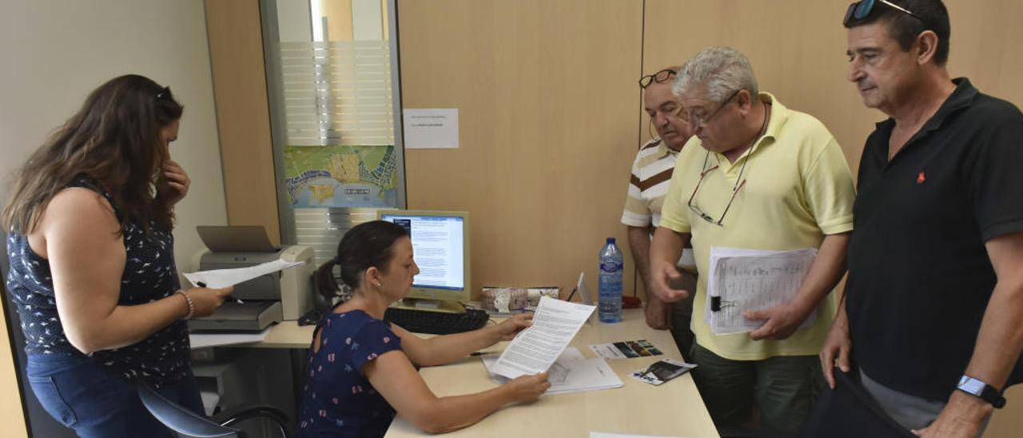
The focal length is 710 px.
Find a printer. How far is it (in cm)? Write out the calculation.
Location: (258, 289)
Edge pixels: (201, 250), (308, 310)
Span in pixels = sqrt((308 - 201)^2 + (310 - 250)^2) = 123 px
Physical span ≈ 43.9 cm
Distance from the camera = focal length * physical span / span in pixels = 710 * 43.9 / 123 = 253.4 cm
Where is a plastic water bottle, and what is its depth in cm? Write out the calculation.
Location: (610, 284)
Edge pixels: (609, 321), (611, 237)
Span in pixels = sqrt((611 - 609)^2 + (321 - 237)^2) = 84 px
Physical span ≈ 29.7 cm
Distance from the camera = focal length * physical span / span in pixels = 710 * 29.7 / 84 = 251.0 cm
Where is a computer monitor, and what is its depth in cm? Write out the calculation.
Location: (435, 257)
Edge pixels: (426, 211), (448, 310)
Span in pixels = sqrt((448 - 426)^2 + (310 - 211)^2) = 101 px
Physical span ≈ 37.3 cm
Distance from the camera = focal length * physical span / span in pixels = 710 * 37.3 / 101 = 262.2 cm
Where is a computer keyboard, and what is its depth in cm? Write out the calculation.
Location: (435, 320)
Edge pixels: (384, 318), (486, 322)
Span in pixels = sqrt((486 - 384)^2 + (322 - 318)^2) = 102 px
Physical span ≈ 35.3 cm
Distance from the camera = focal length * physical span / span in pixels = 710 * 35.3 / 102 = 245.7 cm
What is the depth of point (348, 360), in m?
1.77
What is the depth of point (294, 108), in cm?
279.8
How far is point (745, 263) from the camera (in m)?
1.88
